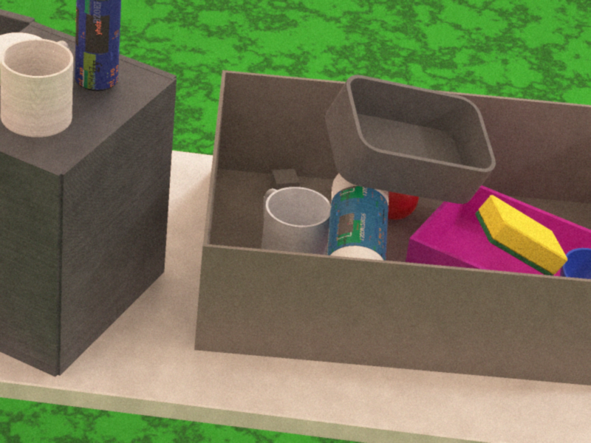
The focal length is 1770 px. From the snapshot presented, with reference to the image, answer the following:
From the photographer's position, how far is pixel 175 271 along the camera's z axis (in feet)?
7.815

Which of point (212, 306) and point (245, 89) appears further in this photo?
point (245, 89)

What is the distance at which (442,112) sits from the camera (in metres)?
2.425

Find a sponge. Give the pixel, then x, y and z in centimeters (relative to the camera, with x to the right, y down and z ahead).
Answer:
(521, 236), at (28.5, 1.9, 223.6)

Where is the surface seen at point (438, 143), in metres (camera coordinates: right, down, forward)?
(0.197, -0.107, 2.431)

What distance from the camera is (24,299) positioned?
2.148 meters

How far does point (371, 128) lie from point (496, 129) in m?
0.221

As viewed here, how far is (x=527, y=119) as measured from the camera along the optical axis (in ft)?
8.222

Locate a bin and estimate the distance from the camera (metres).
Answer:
[408,140], 2.408 metres

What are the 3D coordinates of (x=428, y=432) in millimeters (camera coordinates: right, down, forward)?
(164, 260, 2181)

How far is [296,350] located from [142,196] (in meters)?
0.277

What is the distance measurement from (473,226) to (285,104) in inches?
12.56

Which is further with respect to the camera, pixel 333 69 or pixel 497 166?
pixel 333 69

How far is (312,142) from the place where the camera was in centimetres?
253.9

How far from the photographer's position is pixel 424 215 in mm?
2531

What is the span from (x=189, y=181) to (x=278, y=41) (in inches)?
63.35

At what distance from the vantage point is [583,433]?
2.206m

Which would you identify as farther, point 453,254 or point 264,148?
point 264,148

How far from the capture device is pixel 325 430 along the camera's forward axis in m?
2.189
